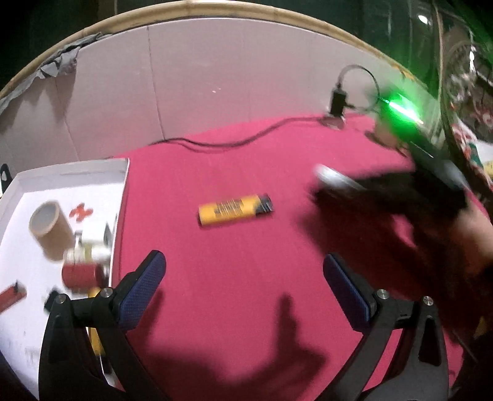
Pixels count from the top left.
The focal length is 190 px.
To swap the bottle located at (334, 179) and the yellow lighter located at (234, 210), which way should someone at the camera slide the yellow lighter located at (234, 210), left or right?
Answer: right
Does nudging the bottle located at (334, 179) on its left side, as the camera sees it, move it farther or closer, relative to the yellow lighter located at (234, 210)?
Answer: farther
Is the white tray located at (121, 197) closer to the image's left edge than to its right edge?
Answer: yes
